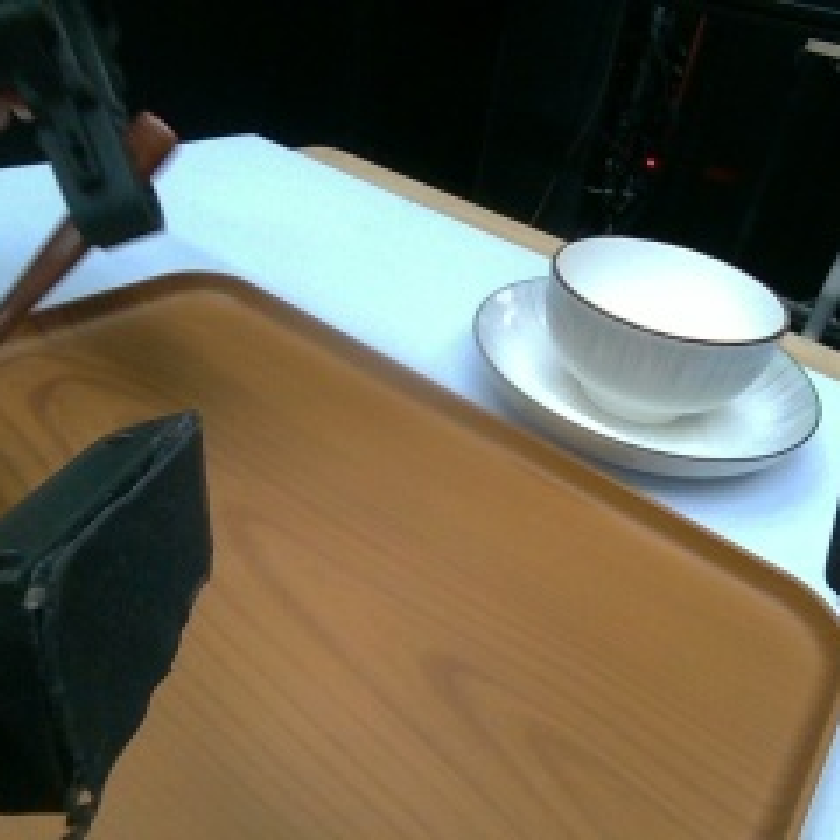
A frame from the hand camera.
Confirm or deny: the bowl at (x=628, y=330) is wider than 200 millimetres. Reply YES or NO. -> NO.
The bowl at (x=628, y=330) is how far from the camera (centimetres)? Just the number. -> 32.5
